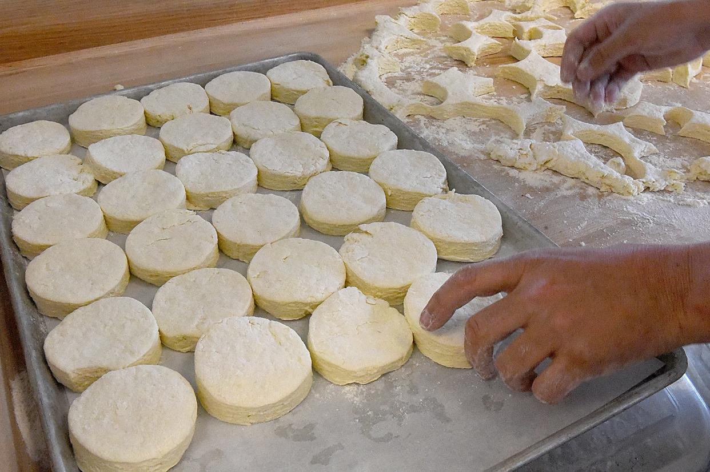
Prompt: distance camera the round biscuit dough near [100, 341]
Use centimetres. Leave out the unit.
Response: 53.2

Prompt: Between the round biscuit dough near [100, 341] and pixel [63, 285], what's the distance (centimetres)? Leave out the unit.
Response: 5.9

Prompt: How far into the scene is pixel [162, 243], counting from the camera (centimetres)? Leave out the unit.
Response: 60.4

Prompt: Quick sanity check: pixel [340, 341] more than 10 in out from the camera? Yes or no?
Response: Yes.

